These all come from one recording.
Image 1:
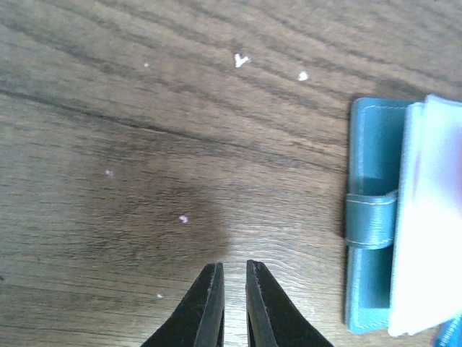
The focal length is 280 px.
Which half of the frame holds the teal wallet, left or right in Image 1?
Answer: right
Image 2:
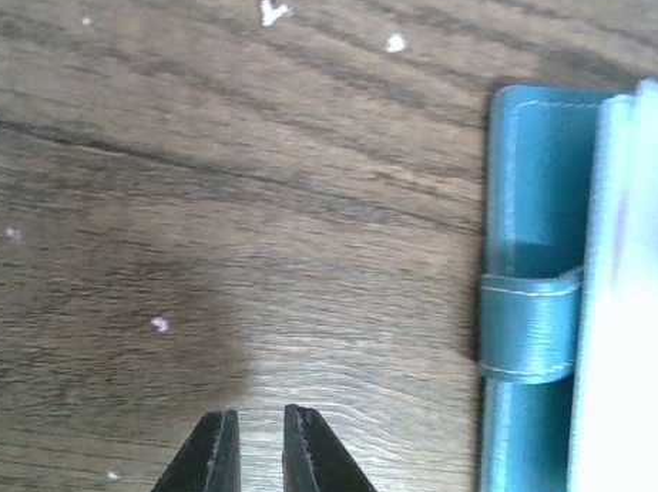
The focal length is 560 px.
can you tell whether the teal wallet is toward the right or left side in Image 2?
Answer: right
